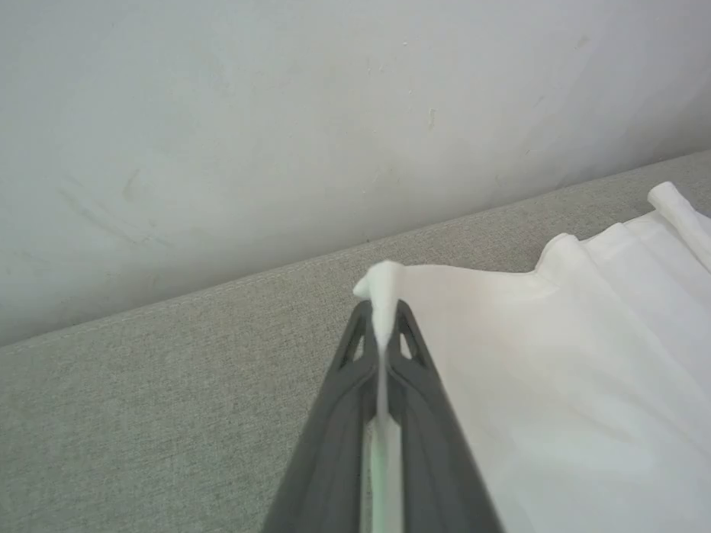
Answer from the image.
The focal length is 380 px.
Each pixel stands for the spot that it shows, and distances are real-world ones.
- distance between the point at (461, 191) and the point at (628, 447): 26 centimeters
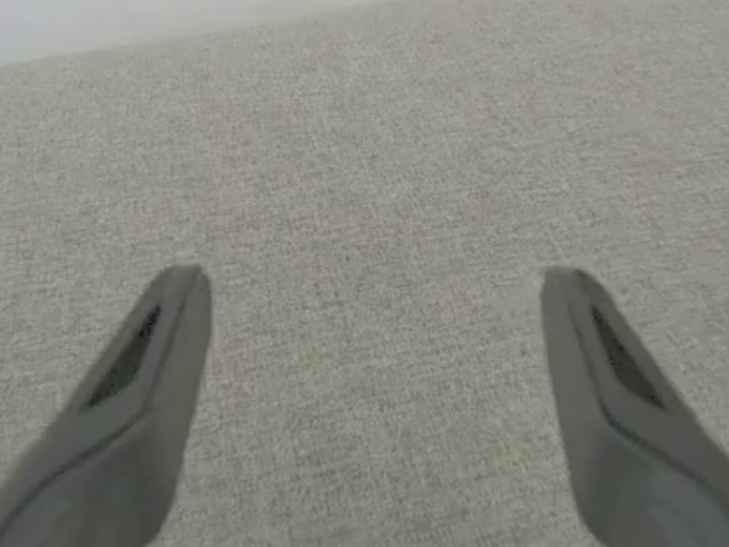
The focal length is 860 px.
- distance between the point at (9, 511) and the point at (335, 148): 21 centimeters
